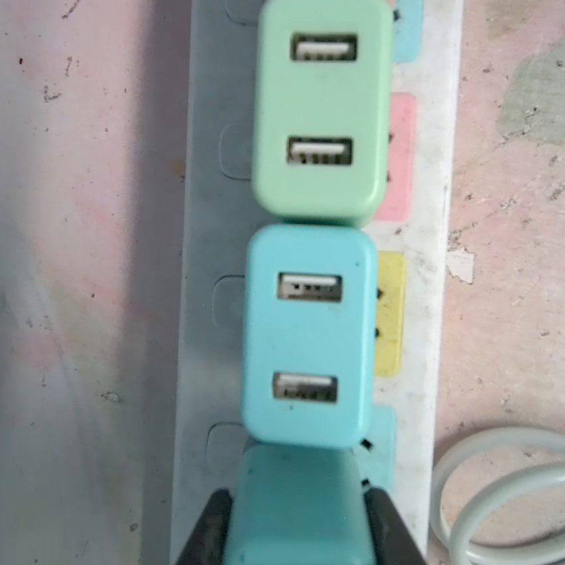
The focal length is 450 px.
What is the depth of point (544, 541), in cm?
15.7
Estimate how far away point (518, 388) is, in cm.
15.6
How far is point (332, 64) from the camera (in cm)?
8.6
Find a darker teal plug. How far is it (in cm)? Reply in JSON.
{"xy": [295, 546], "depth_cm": 7.5}
